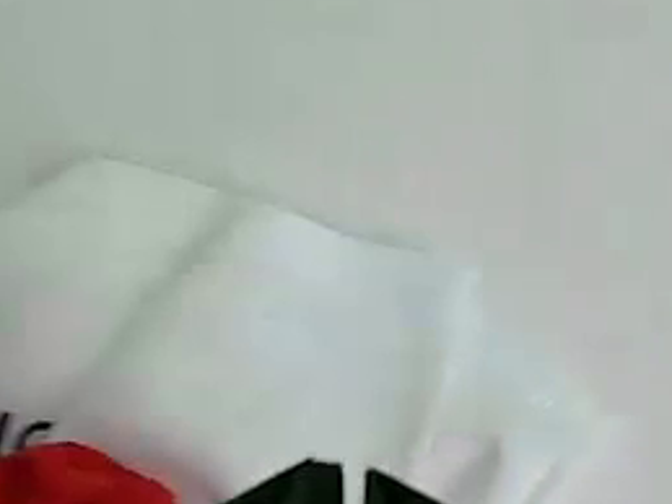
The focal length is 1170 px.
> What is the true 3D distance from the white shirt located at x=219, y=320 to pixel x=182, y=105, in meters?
0.067 m
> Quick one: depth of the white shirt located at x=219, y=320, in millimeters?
270 mm
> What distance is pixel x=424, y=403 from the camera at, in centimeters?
26.1 cm
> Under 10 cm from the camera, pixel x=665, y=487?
No
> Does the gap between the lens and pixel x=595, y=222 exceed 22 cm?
Yes
